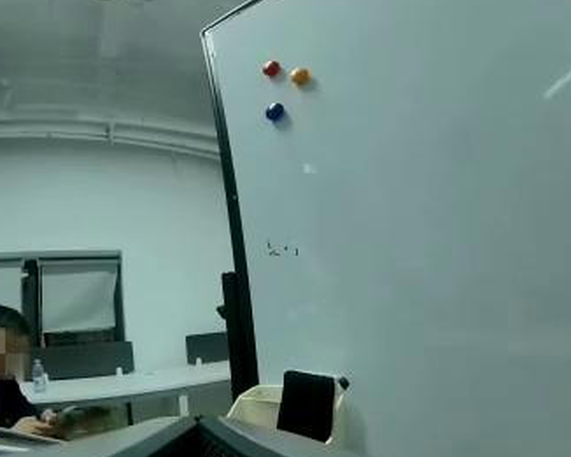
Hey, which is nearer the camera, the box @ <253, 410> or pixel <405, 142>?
the box @ <253, 410>

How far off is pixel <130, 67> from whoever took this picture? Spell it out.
two hundred three centimetres

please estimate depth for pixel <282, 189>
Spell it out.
thirty-nine centimetres

